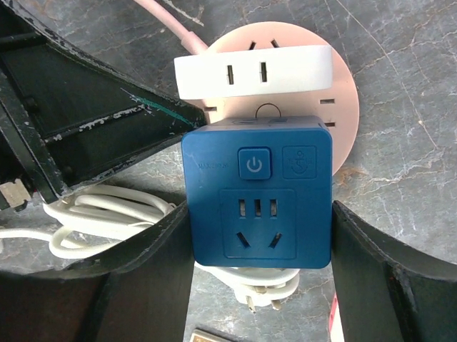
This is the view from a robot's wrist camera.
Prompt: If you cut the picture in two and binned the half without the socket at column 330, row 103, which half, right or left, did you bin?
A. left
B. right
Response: A. left

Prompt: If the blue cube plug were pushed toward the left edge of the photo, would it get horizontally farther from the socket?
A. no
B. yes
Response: B. yes

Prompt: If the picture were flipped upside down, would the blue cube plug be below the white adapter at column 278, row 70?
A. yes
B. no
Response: B. no

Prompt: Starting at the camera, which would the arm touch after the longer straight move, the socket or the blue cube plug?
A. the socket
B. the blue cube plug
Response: A. the socket

